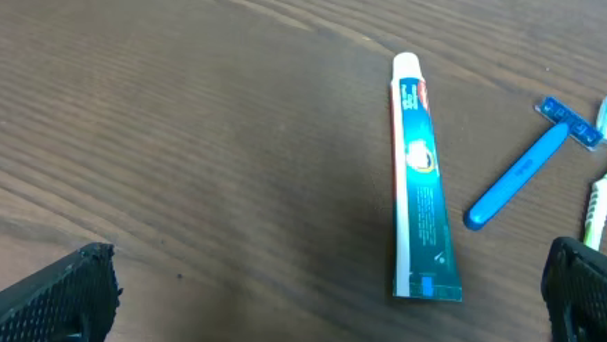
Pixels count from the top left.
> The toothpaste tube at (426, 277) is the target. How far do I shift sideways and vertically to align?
2.0 inches right and 3.6 inches down.
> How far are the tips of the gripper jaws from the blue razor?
9.5 inches in a straight line.
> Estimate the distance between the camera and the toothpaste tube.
I'd estimate 8.2 inches.
